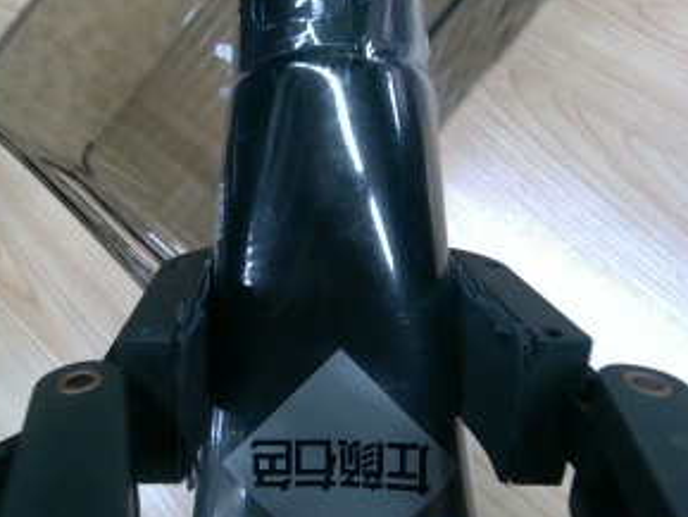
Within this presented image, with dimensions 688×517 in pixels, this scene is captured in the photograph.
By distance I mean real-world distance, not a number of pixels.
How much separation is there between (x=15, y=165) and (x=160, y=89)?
0.102 metres

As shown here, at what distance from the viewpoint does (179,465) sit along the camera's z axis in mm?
72

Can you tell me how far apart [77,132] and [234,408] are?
234mm

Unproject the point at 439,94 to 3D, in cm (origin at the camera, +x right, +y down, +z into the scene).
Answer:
(4.0, -7.0, 22.7)

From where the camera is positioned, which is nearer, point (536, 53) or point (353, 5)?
point (353, 5)

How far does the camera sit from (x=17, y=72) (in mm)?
215

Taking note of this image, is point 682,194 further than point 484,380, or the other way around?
point 682,194

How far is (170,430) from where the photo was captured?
0.070 metres

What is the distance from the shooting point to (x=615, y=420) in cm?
6.5

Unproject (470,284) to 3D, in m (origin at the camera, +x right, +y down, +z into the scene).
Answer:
(0.021, 0.004, 0.089)

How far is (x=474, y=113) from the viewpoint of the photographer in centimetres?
23.6

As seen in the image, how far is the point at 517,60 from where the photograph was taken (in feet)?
0.779

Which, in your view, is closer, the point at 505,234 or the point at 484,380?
the point at 484,380

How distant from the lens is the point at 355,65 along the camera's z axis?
8.8 centimetres

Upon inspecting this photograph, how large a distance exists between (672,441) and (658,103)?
7.99 inches

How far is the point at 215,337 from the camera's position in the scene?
86 mm

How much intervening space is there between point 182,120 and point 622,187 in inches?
8.10

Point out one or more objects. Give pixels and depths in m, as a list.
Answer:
- bottle [329, 213]: 0.084 m
- grey diamond label [341, 451]: 0.077 m
